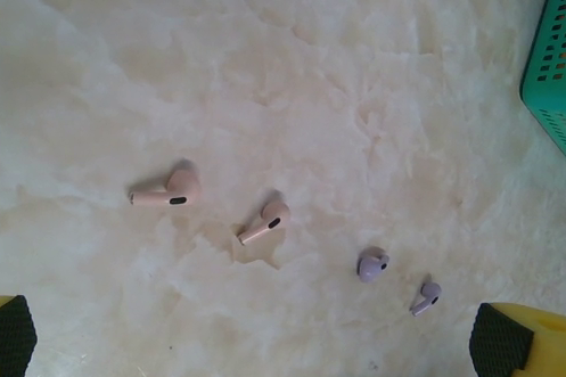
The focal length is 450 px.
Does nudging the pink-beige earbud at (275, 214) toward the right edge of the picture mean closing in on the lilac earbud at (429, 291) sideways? yes
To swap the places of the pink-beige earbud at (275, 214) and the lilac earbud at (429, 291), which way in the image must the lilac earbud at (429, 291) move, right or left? left
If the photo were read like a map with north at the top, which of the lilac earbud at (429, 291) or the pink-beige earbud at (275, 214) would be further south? the lilac earbud
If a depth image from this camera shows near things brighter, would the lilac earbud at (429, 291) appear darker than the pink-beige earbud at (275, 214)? yes
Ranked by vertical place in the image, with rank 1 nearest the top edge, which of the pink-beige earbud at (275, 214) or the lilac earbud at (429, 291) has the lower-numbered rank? the pink-beige earbud
